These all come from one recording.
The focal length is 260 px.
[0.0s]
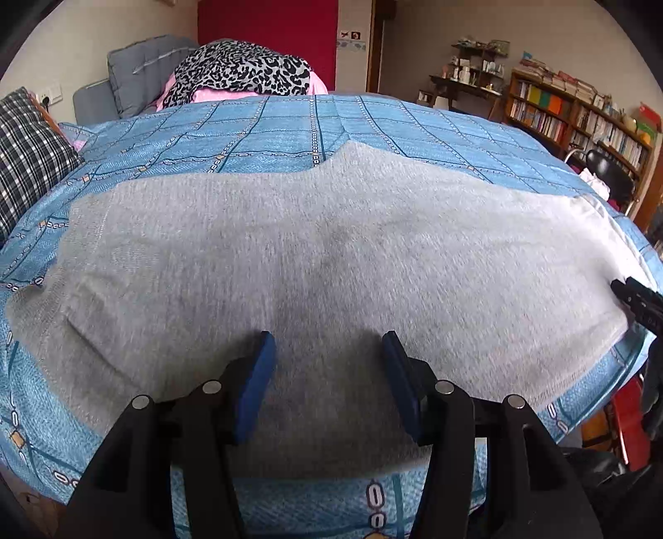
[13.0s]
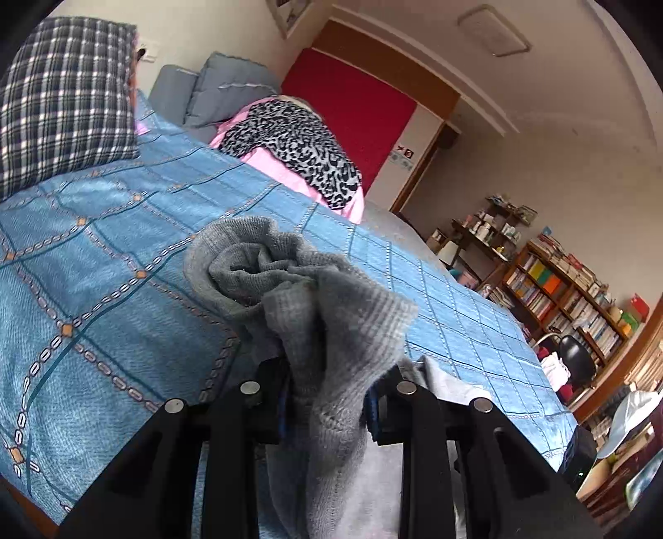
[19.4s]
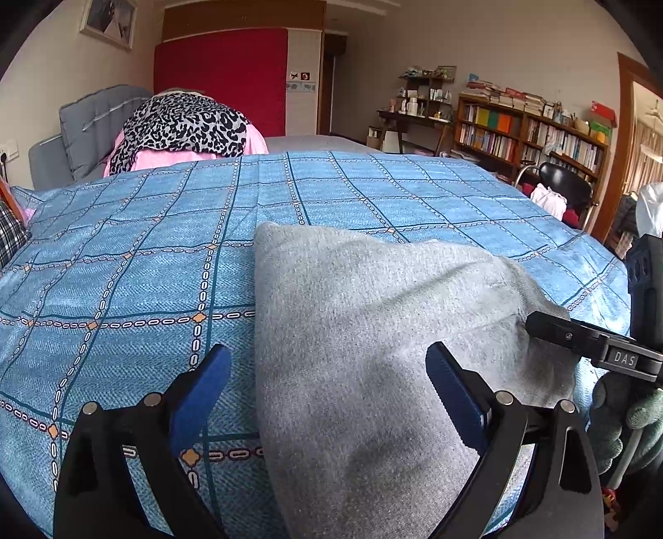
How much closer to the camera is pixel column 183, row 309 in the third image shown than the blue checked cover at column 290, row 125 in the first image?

22.3 centimetres

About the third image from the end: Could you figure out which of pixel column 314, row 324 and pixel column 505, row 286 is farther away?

pixel column 505, row 286

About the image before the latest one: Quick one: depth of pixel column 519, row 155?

285.9 centimetres

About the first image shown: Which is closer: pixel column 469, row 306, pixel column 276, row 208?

pixel column 469, row 306

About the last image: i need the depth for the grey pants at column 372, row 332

13.9 centimetres

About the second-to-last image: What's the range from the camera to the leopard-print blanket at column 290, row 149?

102.2 centimetres

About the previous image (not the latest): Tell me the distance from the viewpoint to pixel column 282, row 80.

276.7 centimetres

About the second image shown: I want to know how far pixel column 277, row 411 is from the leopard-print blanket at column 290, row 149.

112.9 centimetres

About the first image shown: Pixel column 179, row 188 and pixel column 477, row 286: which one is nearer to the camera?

pixel column 477, row 286

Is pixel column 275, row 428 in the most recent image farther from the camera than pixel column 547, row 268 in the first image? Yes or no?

no

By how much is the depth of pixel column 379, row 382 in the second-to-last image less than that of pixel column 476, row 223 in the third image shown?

35.8 centimetres

